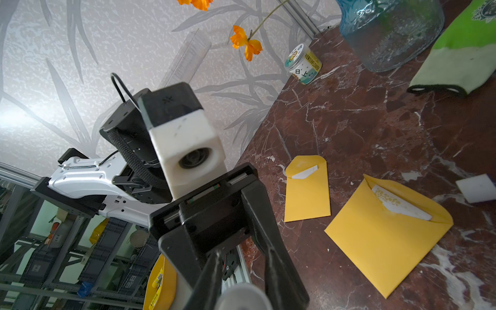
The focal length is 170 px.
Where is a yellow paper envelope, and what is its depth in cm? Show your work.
Position in the image: (385, 240)
Edge pixels: (352, 261), (415, 191)
Size in pixels = sqrt((415 - 352)^2 + (261 - 191)^2) = 94 px
Real size ≈ 12.2 cm
Depth = focal length * real size / size in pixels = 170 * 12.2 / 94 = 22.1 cm
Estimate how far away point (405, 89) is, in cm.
30.6
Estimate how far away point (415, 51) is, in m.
0.317
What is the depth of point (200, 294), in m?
0.063
